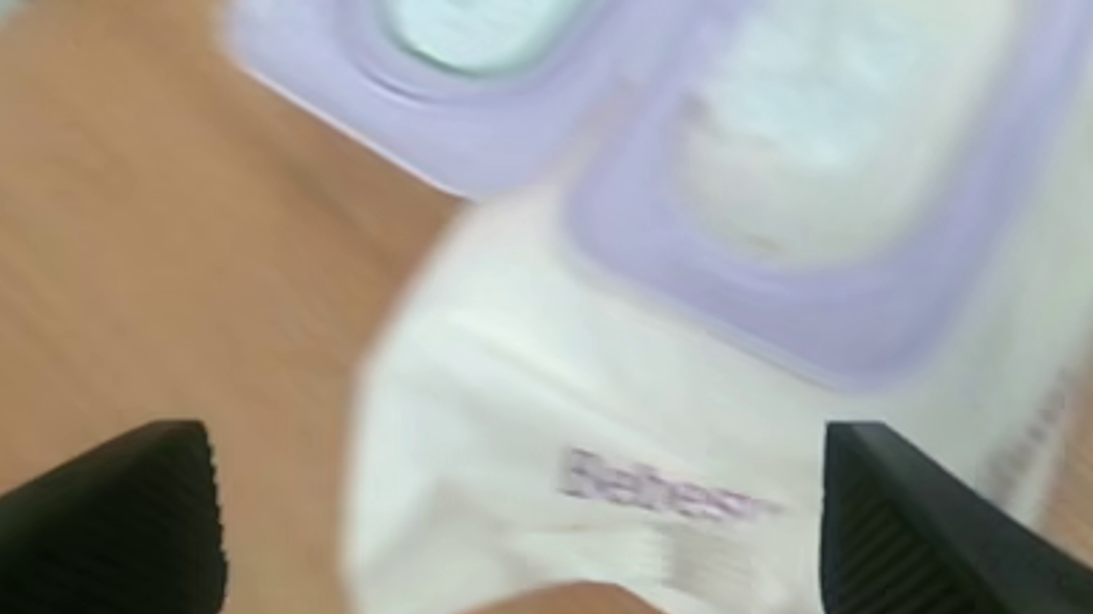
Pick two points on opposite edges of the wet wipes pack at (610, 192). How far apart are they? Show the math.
Physical span ~ 15.7 cm
Edge pixels: (248, 66), (1092, 361)
Apparent span = sqrt((1092 - 248)**2 + (361 - 66)**2) = 894 px
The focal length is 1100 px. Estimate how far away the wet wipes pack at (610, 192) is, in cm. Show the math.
Distance from the camera = focal length * physical span / apparent span = 1100 * 15.7 / 894 = 19.3 cm
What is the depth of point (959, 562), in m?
0.082
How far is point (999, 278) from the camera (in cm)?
18.0
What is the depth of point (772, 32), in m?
0.197
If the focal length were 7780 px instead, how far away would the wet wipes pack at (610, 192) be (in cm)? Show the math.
Distance from the camera = focal length * physical span / apparent span = 7780 * 15.7 / 894 = 136.6 cm
